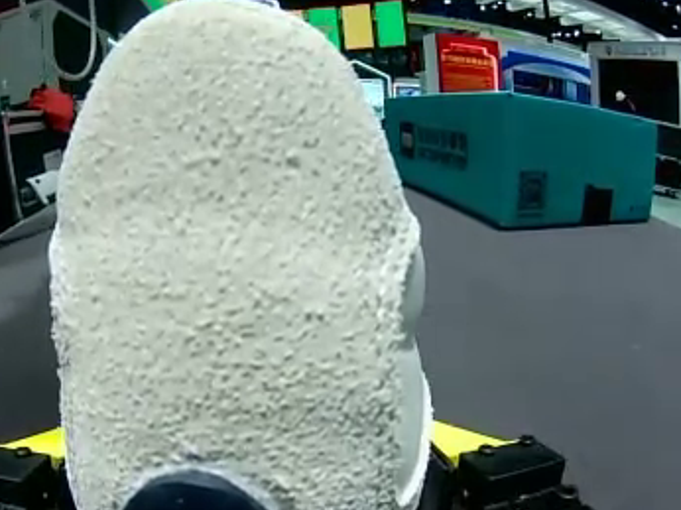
far object the spot at (449, 219) vs the spot at (485, 4) = spot at (485, 4)
the spot at (583, 152) depth from viewpoint (metres) = 0.414
the spot at (548, 316) rearward offset from the spot at (508, 467) (metres) = 0.174
farther one between the spot at (601, 156) and the spot at (581, 461) = spot at (601, 156)
